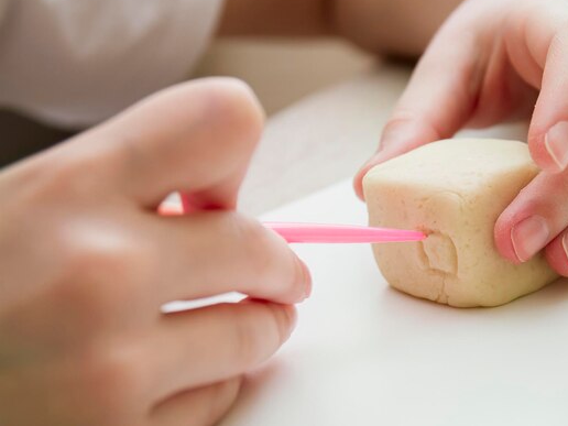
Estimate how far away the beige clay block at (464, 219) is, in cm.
21.7
